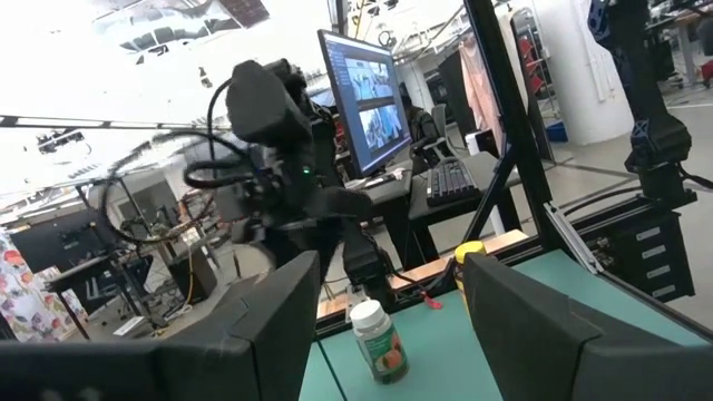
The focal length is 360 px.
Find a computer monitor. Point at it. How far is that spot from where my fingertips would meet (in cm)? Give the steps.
Where the fingertips would meet: pixel (393, 266), depth ≈ 11.0 cm
Computer monitor: pixel (360, 61), depth ≈ 117.8 cm
Ahead = object depth - fingertip depth = 117.8 - 11.0 = 106.8 cm
Right of the fingertips ≈ -0.8 cm
Down from the fingertips ≈ -48.4 cm
Straight-line distance = √(ahead² + right² + down²) = √(106.8² + (-0.8)² + (-48.4)²) = 117.3 cm
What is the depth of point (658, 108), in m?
0.647
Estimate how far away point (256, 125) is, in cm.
32.9
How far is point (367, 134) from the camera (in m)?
1.102
